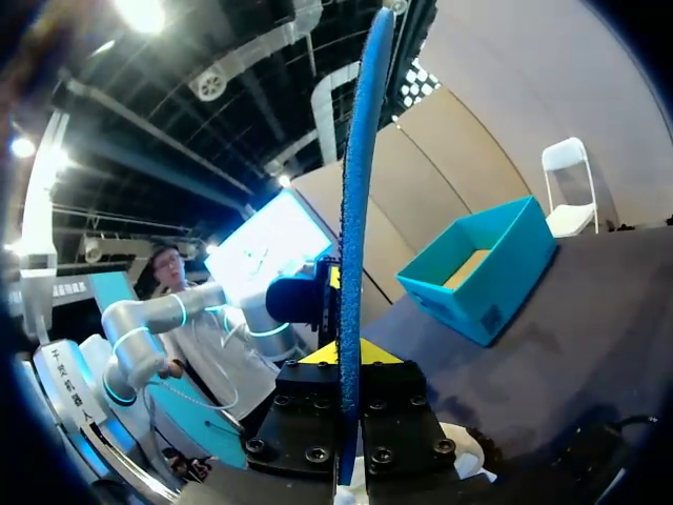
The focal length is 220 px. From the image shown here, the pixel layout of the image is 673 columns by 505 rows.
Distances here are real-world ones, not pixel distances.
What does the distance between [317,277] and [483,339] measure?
31.3 centimetres

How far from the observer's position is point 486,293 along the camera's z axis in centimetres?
32.7

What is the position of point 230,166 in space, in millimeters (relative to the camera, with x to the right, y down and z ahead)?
(-2918, -2222, 4450)

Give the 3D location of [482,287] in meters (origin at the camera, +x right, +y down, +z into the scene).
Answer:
(0.220, 0.049, 0.326)

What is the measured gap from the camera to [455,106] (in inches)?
74.50

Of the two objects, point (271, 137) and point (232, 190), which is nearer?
point (271, 137)

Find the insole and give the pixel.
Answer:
[358,189]

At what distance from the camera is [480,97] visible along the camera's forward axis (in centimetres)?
110.8

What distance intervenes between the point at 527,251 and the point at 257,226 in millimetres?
1887

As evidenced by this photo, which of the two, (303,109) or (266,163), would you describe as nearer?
(303,109)

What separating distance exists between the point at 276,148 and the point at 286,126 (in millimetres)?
686

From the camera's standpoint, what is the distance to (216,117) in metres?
3.018

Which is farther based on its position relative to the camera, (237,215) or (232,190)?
(237,215)

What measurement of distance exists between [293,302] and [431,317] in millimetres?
434

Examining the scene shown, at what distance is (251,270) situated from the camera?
70.22 inches

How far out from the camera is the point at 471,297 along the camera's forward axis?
325 millimetres

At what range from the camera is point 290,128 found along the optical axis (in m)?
4.703

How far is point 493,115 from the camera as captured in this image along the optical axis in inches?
45.11
